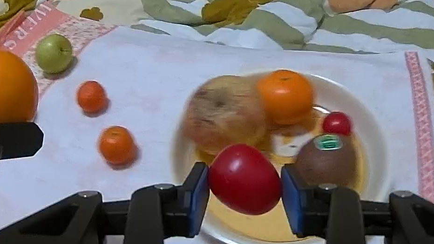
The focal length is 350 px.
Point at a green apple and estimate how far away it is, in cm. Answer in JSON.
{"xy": [53, 53], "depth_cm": 41.8}
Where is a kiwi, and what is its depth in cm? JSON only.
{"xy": [324, 164], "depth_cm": 27.0}
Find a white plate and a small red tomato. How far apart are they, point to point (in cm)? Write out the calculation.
White plate: at (373, 124), depth ~ 31.7 cm
Small red tomato: at (337, 123), depth ~ 32.0 cm
Gap in the image plane ~ 3.6 cm
Depth gap = 32.0 - 31.7 = 0.3 cm
Straight-line distance = sqrt(gap in the image plane**2 + depth gap**2) = sqrt(3.6**2 + 0.3**2) = 3.6 cm
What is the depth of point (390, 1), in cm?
88.3
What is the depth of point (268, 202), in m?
0.14
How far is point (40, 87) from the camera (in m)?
0.42
